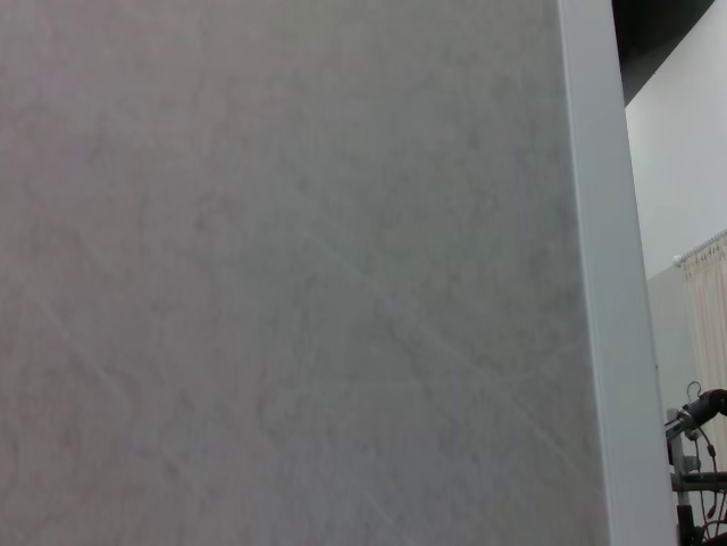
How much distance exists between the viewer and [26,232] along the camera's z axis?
632 millimetres

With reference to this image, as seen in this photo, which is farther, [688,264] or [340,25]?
[688,264]

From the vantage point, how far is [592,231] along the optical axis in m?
0.710

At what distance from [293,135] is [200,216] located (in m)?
0.123

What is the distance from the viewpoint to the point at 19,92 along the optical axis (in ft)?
2.177

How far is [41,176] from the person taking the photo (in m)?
0.646

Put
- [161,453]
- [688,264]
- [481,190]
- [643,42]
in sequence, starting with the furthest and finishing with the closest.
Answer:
[643,42] → [688,264] → [481,190] → [161,453]

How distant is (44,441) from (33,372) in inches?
2.39

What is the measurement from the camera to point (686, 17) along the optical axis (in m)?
5.184

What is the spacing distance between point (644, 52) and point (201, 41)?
547.6cm

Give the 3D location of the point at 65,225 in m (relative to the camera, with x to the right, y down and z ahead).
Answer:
(-0.281, -0.045, 0.638)

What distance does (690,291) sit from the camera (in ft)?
14.521

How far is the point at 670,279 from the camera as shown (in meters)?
4.530

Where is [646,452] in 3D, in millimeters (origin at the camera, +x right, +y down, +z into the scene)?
(262, 169, 660)

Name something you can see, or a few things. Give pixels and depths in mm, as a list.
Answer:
- grey wall [285,274]: 654 mm

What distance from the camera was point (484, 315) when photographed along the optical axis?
67.4 centimetres

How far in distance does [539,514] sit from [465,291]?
0.216 metres

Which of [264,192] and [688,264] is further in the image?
[688,264]
